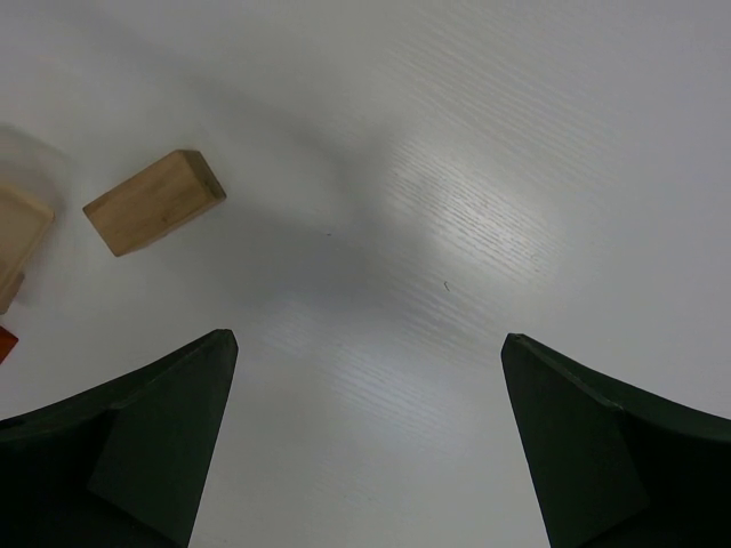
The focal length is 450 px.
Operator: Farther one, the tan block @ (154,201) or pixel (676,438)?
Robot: The tan block @ (154,201).
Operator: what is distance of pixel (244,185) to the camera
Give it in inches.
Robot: About 9.8 inches.
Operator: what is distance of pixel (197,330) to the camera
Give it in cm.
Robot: About 26.8 centimetres.
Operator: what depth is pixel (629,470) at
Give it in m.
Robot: About 0.076 metres.
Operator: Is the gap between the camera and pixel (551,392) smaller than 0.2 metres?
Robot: Yes.
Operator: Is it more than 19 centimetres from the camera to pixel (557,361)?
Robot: No.
